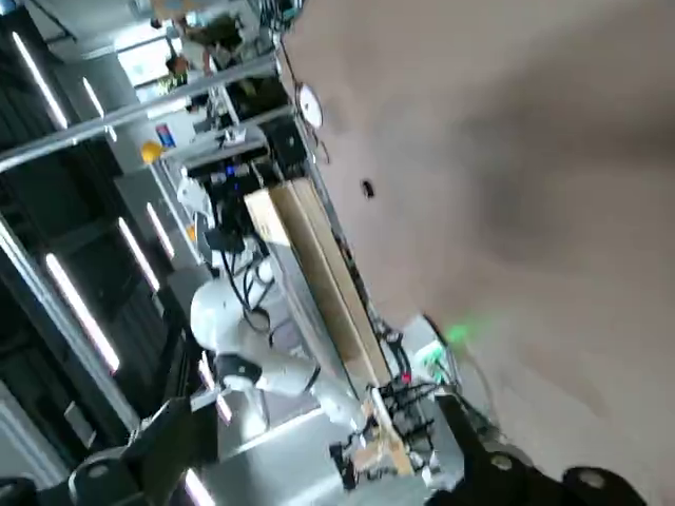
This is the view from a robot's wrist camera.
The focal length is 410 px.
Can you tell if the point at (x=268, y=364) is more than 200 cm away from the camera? No.
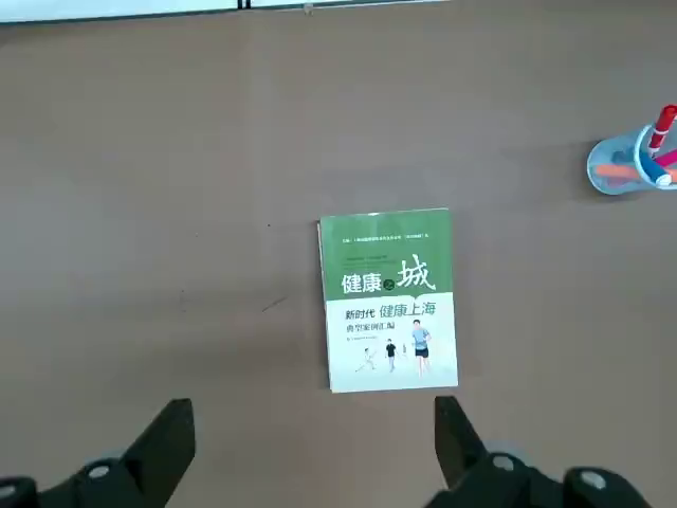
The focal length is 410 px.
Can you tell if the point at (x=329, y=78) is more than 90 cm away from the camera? No.
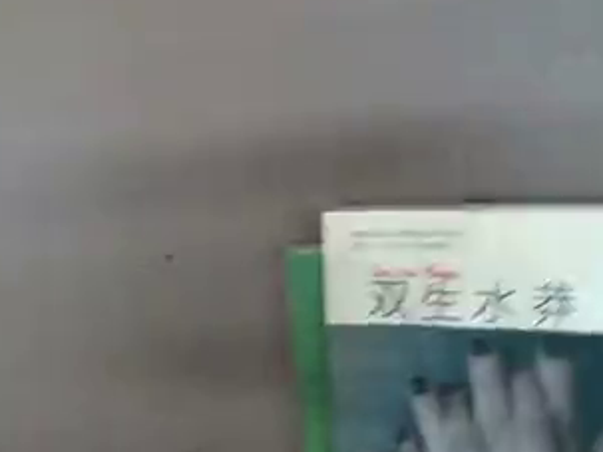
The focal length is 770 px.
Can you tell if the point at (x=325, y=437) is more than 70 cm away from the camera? No.
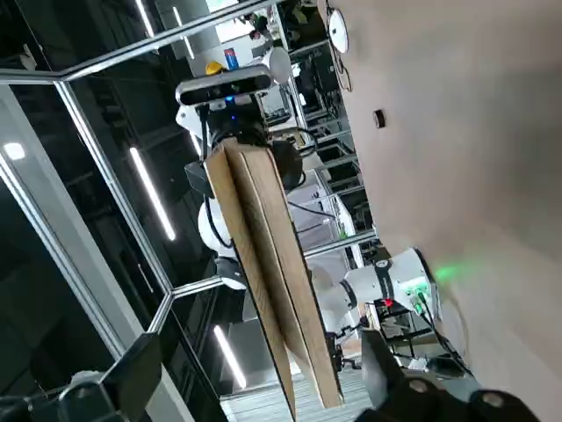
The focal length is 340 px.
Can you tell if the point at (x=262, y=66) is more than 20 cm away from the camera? Yes.
